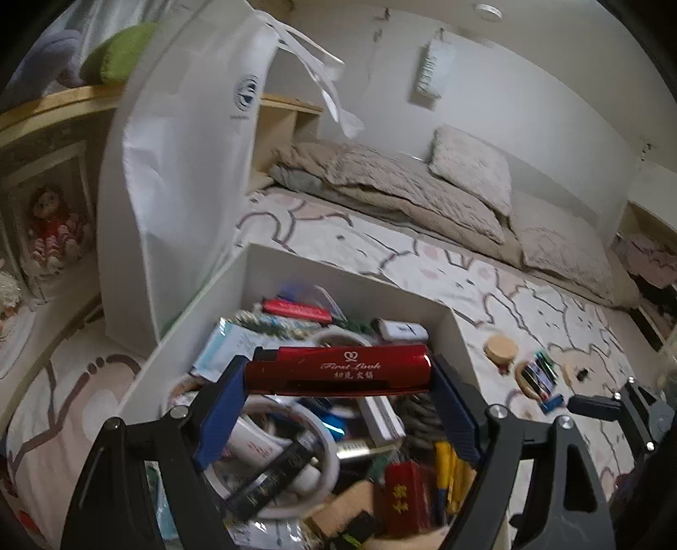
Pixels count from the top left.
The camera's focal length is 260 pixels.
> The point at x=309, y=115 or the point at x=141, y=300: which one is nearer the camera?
point at x=141, y=300
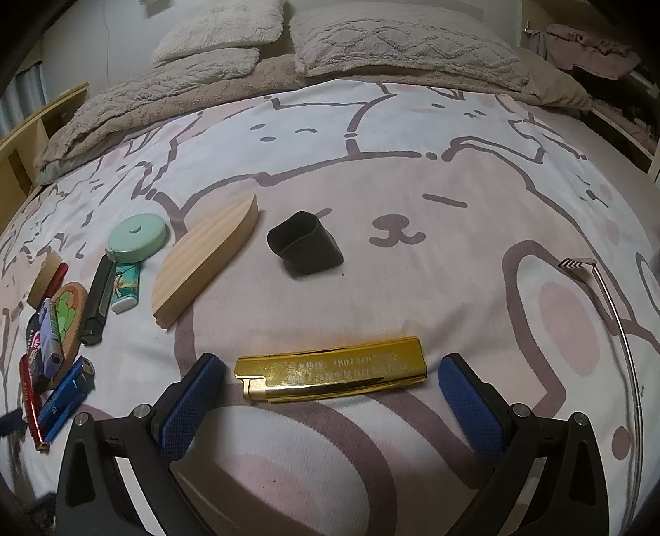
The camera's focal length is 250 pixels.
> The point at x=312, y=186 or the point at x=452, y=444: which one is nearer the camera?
point at x=452, y=444
